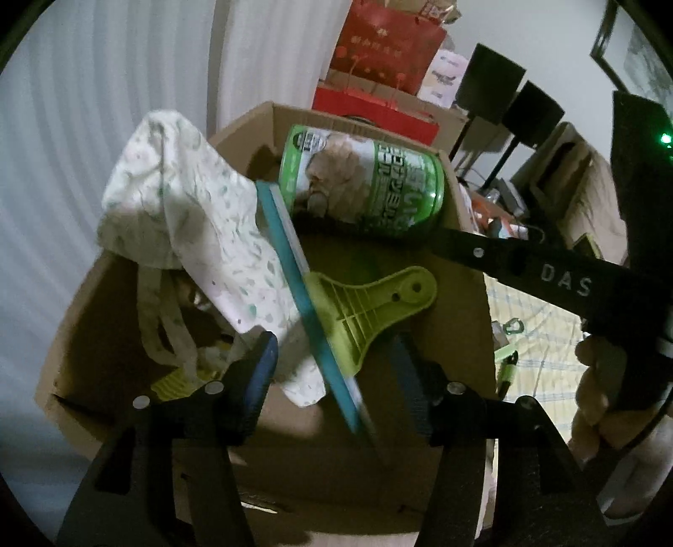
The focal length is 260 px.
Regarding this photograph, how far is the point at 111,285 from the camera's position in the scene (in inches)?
4.33

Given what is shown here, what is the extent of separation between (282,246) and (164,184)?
92 mm

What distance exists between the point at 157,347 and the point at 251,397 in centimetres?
12.8

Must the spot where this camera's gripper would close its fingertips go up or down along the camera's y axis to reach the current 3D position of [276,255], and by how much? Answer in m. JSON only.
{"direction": "up", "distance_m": 0.046}

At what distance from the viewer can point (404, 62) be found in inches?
17.12

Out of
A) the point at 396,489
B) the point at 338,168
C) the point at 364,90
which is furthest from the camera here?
the point at 364,90

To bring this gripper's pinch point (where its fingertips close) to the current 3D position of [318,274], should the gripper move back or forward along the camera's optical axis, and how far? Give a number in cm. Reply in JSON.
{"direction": "forward", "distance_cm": 5.1}

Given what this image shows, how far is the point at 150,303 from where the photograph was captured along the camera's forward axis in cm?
13.9

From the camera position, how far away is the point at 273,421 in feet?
0.524

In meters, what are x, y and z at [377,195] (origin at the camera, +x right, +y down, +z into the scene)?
(0.037, -0.063, 0.208)

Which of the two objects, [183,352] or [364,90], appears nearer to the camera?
[183,352]

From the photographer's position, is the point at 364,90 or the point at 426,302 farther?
the point at 364,90

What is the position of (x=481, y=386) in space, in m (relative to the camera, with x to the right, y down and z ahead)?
(0.082, 0.064, 0.117)

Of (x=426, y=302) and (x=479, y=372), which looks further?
(x=426, y=302)

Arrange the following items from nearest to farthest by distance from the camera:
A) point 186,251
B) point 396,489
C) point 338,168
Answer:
point 186,251 < point 396,489 < point 338,168

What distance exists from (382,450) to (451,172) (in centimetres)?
26.7

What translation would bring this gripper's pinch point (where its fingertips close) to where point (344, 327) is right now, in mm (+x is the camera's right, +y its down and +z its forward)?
(8, 4, 49)

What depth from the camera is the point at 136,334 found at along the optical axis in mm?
137

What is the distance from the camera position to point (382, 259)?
26.8 centimetres

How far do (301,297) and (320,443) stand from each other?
10.7 cm

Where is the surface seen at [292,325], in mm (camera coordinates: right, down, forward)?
(-25, 33, 155)

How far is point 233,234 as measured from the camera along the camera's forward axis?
0.158 meters

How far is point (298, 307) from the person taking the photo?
0.540 feet

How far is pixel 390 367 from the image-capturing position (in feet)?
0.660

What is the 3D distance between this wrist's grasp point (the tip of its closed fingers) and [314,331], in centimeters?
3.6

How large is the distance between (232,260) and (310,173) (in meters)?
0.099

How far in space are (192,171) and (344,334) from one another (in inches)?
5.58
